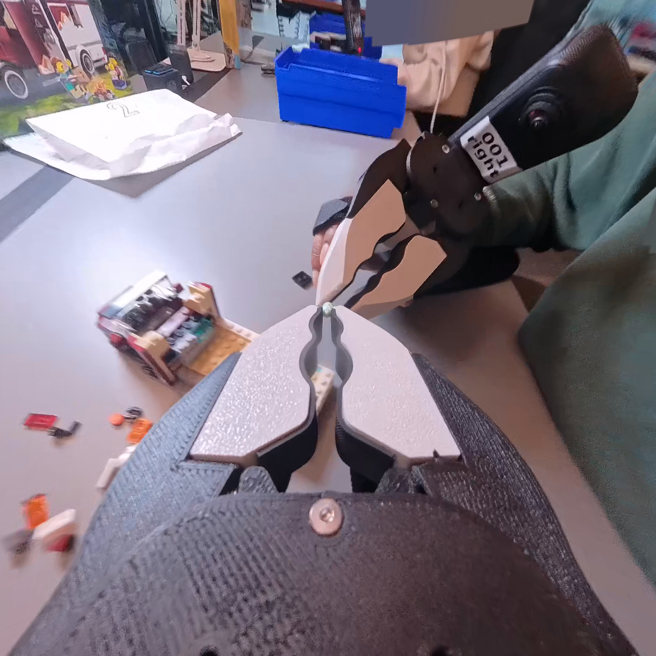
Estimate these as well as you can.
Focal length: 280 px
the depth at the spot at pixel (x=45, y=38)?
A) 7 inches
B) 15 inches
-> B
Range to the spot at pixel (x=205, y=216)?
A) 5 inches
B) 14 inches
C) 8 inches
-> B
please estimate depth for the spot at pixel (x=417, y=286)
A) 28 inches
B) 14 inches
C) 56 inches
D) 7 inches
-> D
